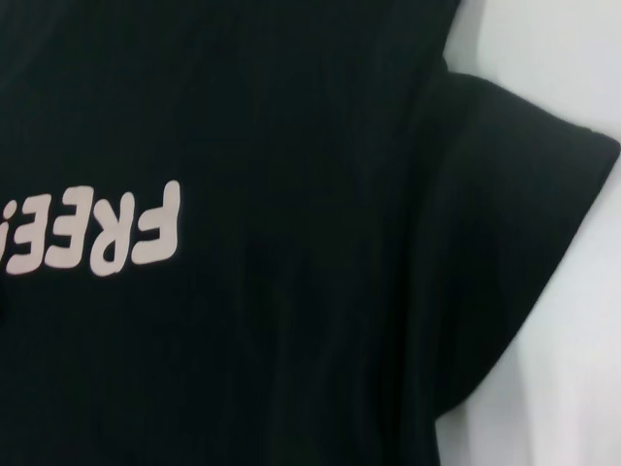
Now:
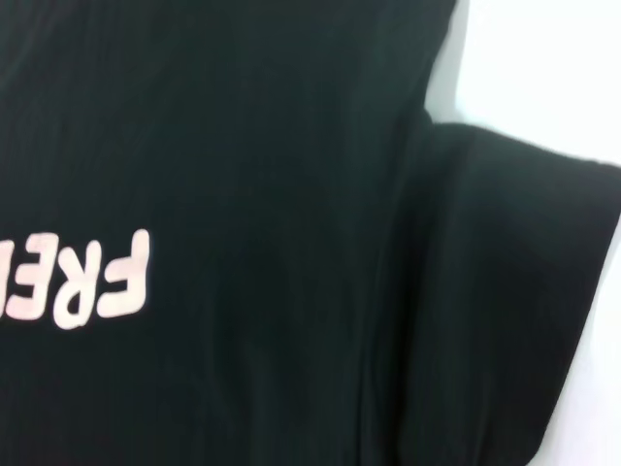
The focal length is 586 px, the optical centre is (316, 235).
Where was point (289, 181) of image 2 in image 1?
[312, 131]
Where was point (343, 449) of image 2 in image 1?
[363, 378]
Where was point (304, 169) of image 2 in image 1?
[326, 119]
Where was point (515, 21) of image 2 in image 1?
out of view
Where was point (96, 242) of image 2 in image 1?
[130, 193]
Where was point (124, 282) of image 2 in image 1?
[157, 230]
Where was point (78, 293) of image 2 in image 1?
[113, 242]
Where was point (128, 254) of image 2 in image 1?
[160, 204]
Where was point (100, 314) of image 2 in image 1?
[134, 261]
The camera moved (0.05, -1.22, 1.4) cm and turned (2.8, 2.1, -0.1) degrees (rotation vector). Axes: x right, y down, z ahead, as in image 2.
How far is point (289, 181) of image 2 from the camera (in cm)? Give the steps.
Same point in image 1: (312, 131)
Lens distortion: small
Without the rotation = (312, 131) rotated by (-2.8, -2.1, 0.1) degrees = (291, 160)
Parallax in y = 160 - 181 = -21 px
Pixels from centre = 160 - 235 = -75 px
Depth = (focal length · move down - pixels from centre · move ahead) / parallax = (586 · (-1.22) - (-75) · 1.4) / (-21) = (-714.92 - (-105)) / (-21) = -609.92 / (-21) = 29.0 cm
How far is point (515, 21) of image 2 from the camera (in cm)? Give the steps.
Same point in image 1: out of view, so can't triangulate
Depth ≈ 27.7 cm
